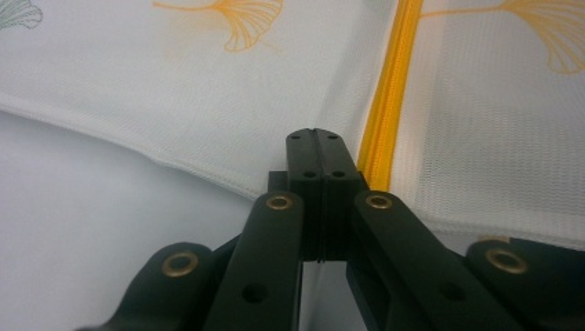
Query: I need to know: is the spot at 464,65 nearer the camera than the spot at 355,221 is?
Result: nope
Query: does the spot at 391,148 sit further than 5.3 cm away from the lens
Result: yep
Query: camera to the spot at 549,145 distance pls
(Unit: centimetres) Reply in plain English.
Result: 9.8 cm from the camera.
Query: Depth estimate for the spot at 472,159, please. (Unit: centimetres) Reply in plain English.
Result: Roughly 9.8 cm from the viewpoint.
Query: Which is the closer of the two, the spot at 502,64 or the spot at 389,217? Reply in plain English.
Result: Going with the spot at 389,217.
